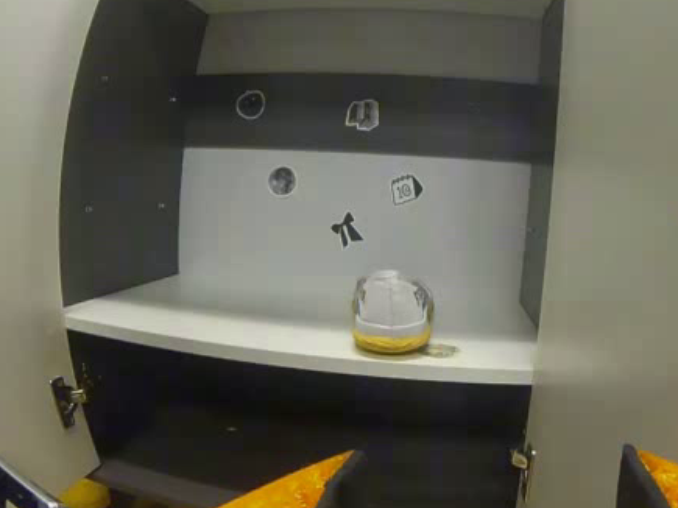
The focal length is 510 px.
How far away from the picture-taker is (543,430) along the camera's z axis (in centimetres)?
31.2

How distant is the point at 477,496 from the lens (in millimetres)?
440

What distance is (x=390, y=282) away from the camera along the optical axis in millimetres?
393

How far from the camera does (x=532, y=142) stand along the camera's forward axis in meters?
0.590

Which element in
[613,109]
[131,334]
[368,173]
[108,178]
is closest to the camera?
[613,109]

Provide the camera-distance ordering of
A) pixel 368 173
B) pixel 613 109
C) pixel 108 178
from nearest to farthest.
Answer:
1. pixel 613 109
2. pixel 108 178
3. pixel 368 173

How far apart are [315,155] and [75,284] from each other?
0.359 metres

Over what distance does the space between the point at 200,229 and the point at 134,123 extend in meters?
0.205

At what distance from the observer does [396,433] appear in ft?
1.945

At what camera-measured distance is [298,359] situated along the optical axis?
0.395 meters

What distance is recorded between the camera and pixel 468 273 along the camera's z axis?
632 mm

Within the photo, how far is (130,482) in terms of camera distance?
0.449m

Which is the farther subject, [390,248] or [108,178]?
[390,248]

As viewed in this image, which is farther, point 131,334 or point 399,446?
point 399,446

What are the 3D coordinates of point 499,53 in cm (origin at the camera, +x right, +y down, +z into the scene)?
(19.6, -30.4, 58.7)

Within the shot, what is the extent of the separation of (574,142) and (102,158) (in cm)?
48.5

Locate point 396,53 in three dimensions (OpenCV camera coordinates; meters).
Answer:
(0.062, -0.303, 0.618)

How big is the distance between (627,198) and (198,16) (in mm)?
670

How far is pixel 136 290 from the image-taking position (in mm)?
590

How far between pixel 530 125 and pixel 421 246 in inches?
9.08

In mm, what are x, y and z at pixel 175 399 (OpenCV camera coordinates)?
(-247, 227, 663)

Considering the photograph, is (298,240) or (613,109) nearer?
(613,109)

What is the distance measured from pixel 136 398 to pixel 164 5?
551 millimetres
